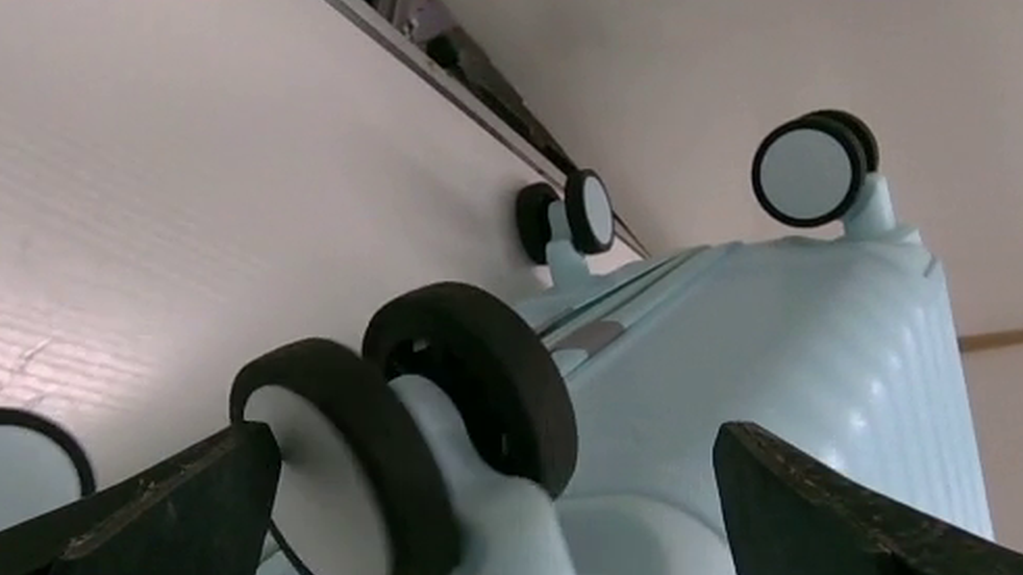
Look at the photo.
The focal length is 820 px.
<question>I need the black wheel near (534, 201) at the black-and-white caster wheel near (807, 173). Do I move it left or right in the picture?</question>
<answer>Right</answer>
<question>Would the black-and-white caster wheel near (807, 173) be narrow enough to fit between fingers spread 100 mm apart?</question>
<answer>Yes</answer>
